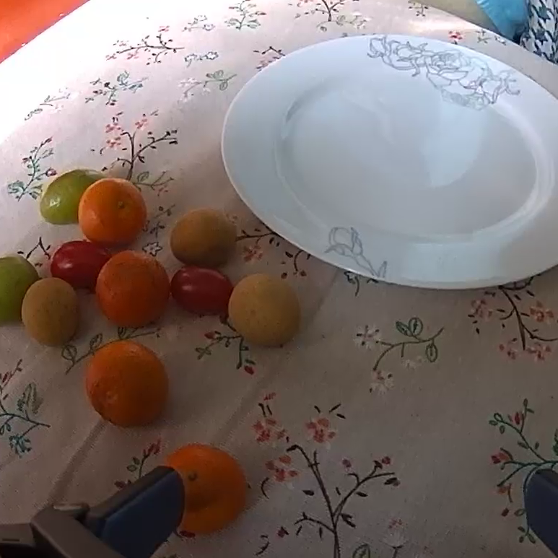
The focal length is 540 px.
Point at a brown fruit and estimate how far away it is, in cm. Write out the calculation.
Pixel: (263, 306)
Endpoints: (264, 274), (264, 346)
Size in the image = 346 − 274 = 72 px
Actual size ≈ 2.7 cm
Depth = focal length × actual size / size in the image = 540 × 2.7 / 72 = 20.2 cm
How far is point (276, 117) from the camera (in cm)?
26.9
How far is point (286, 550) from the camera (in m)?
0.171
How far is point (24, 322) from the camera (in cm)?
19.2
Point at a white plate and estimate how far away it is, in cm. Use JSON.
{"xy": [399, 159], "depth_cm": 26.6}
